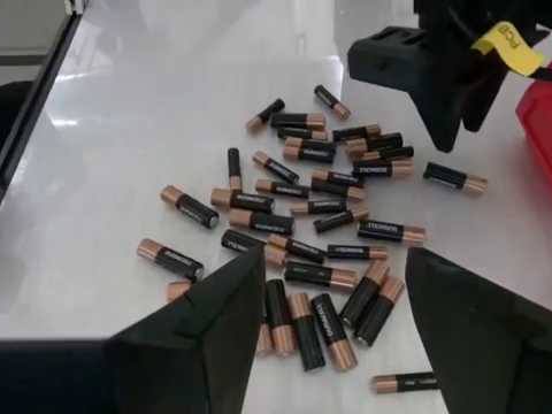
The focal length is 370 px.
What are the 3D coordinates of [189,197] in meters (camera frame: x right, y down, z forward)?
(-0.066, -0.008, 0.293)

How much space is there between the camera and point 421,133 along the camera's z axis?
1.076 feet

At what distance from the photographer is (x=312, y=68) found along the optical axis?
0.382 meters

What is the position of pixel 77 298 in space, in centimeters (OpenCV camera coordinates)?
(-13.9, 6.4, 27.1)

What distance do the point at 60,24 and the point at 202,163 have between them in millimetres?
288

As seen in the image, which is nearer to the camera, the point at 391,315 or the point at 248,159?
the point at 391,315

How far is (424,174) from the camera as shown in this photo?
0.972ft

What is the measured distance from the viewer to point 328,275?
0.834 ft

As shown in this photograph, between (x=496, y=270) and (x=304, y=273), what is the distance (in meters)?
0.140

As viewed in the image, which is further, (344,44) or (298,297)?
(344,44)

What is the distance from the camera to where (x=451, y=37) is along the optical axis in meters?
0.186

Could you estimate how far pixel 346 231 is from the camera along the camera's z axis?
0.282 meters

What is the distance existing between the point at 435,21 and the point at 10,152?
14.24 inches

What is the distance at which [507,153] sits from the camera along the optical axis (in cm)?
31.1

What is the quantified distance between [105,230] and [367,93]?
0.867 feet

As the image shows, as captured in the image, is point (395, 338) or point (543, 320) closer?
point (543, 320)

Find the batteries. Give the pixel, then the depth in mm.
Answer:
(304, 250), 267 mm

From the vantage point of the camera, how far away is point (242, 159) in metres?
0.325
